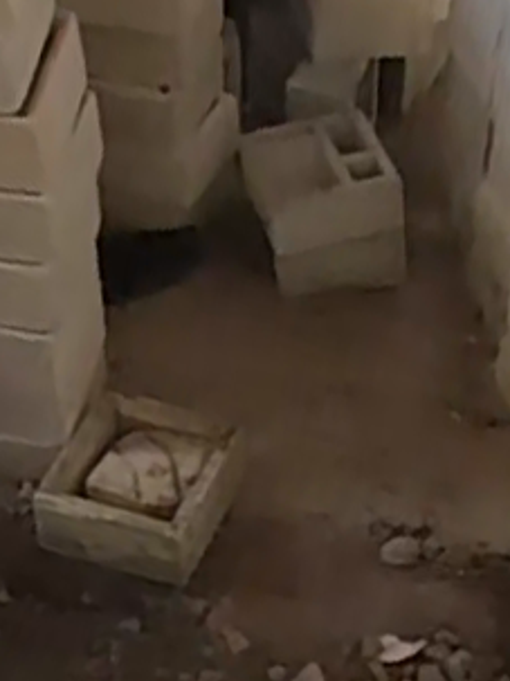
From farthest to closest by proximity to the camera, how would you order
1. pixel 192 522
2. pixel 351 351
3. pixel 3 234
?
pixel 351 351, pixel 192 522, pixel 3 234

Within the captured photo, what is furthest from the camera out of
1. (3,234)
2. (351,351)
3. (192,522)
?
(351,351)

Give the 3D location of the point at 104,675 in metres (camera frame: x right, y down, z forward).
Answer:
(-0.175, 0.394, 1.629)

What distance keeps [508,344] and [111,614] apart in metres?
0.701

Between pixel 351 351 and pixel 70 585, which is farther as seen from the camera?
pixel 351 351

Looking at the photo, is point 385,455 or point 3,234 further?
point 385,455

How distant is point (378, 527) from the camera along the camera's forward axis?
1.790 meters

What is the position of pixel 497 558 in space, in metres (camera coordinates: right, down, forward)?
(0.325, 0.292, 1.793)

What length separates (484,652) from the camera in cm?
168.9

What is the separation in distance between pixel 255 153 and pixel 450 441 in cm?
55.5

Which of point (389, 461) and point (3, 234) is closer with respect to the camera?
point (3, 234)

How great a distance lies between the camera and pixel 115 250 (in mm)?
2073

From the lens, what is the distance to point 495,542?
1.814m

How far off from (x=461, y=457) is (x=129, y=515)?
49.0 cm

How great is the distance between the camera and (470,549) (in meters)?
1.798

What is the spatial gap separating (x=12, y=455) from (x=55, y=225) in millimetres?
376

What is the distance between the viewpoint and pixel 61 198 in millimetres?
1524

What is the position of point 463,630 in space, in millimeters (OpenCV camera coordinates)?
(266, 369, 1711)

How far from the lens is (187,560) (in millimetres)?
1706

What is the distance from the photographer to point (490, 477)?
188.2 cm

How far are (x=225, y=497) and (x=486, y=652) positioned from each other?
383 mm

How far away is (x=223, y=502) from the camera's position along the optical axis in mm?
1743

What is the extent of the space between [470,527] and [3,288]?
698 mm
